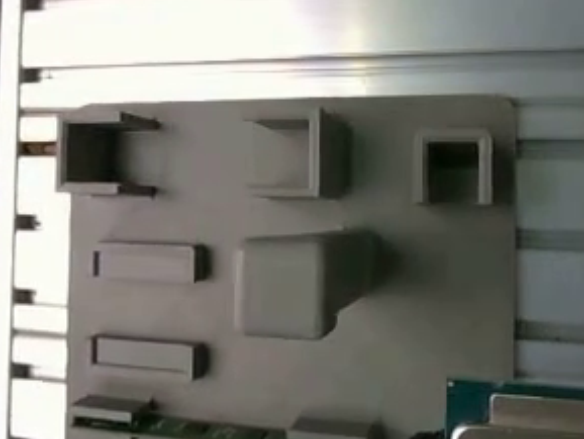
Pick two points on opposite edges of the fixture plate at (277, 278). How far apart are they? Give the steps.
Actual size: about 20.0 cm
Opposite edges: (69, 309), (514, 309)
Apparent size = 514 - 69 = 445 px
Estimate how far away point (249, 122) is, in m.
0.359
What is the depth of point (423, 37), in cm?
34.3
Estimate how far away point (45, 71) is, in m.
0.404
